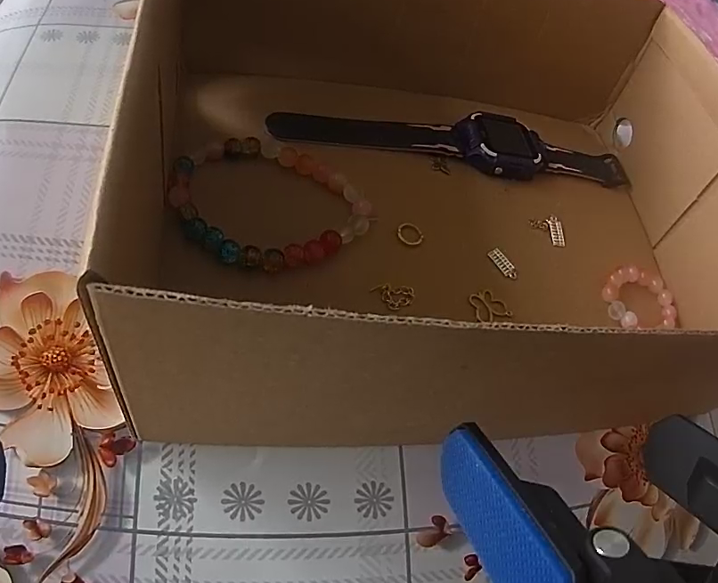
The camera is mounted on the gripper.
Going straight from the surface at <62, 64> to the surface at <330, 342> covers 26.5 centimetres.
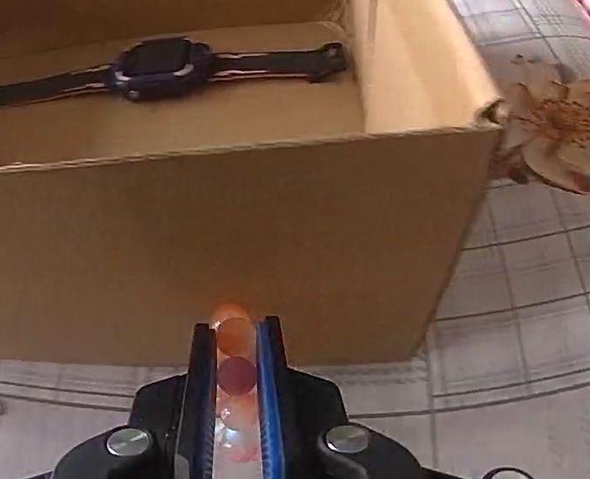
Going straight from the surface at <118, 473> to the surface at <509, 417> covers 14.4 centimetres.
